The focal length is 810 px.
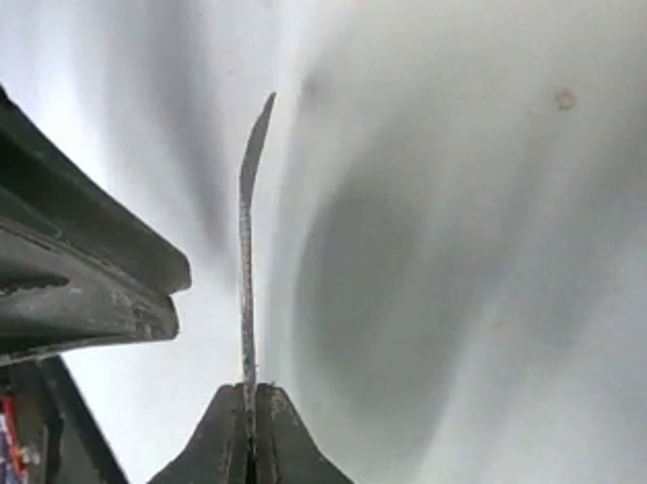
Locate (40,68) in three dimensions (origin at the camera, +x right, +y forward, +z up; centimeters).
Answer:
(-14.1, 39.8, 8.6)

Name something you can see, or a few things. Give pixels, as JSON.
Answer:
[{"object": "gauze", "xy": [252, 161]}]

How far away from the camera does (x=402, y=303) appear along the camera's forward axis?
19.1 centimetres

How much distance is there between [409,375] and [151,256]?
0.333ft

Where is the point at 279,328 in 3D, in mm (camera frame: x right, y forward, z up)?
(-13, 238, -26)

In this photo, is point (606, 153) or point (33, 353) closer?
point (606, 153)

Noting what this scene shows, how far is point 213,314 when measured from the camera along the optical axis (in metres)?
0.272

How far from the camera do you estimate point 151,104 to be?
29.5 cm

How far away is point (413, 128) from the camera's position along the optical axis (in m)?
0.183

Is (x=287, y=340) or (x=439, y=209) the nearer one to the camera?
(x=439, y=209)

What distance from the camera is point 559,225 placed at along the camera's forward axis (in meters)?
0.153

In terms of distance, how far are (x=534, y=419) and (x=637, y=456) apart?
23mm

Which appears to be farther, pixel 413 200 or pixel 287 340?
pixel 287 340

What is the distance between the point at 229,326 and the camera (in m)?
0.262

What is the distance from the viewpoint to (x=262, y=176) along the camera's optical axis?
0.237 meters

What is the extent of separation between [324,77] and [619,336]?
0.100m

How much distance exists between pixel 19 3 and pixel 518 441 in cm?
35.7

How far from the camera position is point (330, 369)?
0.716 ft
